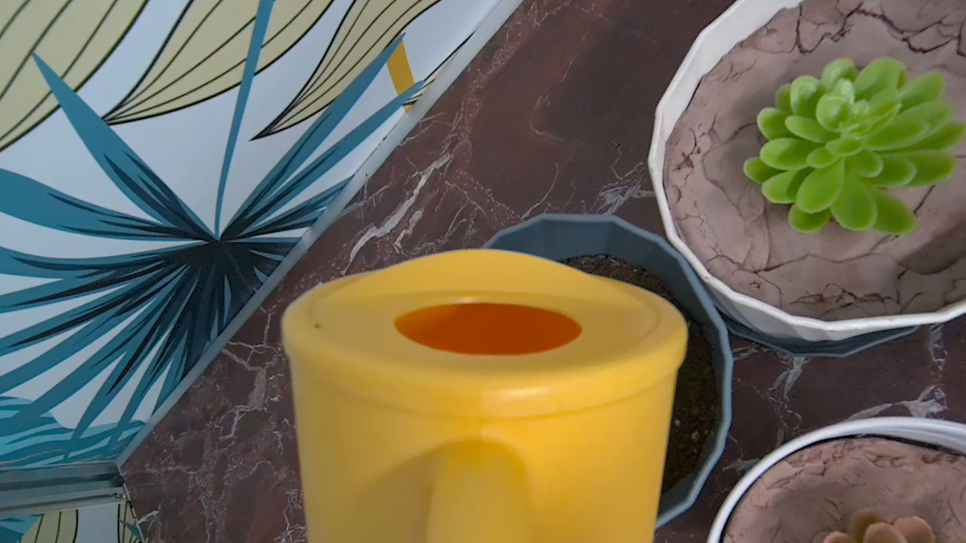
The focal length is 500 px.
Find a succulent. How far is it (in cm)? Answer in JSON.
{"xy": [861, 132], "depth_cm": 17.5}
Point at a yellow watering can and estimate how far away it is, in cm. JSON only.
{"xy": [483, 371], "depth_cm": 8.3}
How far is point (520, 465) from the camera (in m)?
0.080
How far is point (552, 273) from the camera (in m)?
0.136
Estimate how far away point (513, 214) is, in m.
0.367
